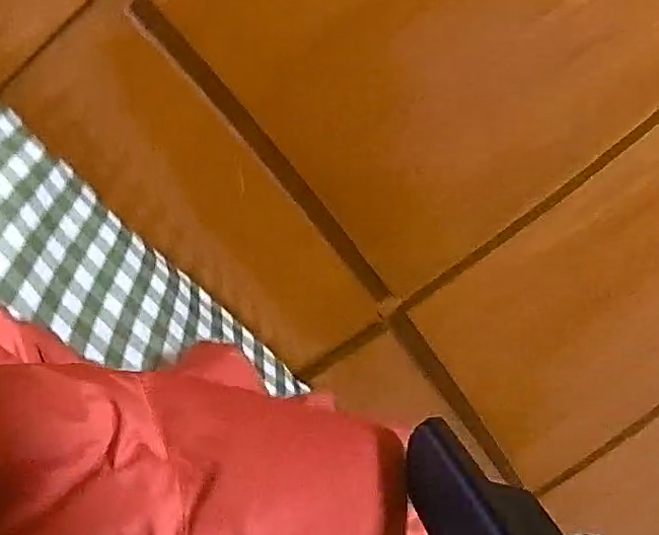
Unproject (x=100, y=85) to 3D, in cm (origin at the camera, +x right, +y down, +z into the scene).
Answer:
(-18.5, -15.3, 47.5)

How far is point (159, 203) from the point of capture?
532 mm

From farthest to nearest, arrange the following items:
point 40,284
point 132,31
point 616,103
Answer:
point 616,103 > point 132,31 > point 40,284

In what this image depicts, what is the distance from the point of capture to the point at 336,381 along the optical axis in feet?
2.143

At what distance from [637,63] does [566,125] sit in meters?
0.106

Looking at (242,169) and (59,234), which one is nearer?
(59,234)

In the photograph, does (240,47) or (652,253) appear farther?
(652,253)

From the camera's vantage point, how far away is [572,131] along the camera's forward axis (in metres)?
0.566

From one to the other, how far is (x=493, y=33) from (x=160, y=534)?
0.514 meters

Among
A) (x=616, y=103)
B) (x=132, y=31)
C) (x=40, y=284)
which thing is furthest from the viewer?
(x=616, y=103)

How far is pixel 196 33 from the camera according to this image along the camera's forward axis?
0.470 meters

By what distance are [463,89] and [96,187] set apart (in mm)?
338

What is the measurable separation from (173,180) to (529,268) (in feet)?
1.205

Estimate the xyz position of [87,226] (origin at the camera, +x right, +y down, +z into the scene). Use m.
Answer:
(-0.185, -0.032, 0.450)

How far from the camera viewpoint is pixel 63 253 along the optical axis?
0.406m

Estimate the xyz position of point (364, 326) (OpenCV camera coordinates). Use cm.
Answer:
(3.6, 5.9, 62.5)

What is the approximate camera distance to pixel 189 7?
1.505ft

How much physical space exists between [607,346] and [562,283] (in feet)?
0.413

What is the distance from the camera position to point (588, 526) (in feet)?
2.845

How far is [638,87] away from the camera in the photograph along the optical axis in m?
0.557

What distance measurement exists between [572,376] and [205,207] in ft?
1.565

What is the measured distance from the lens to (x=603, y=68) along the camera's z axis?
0.542 m
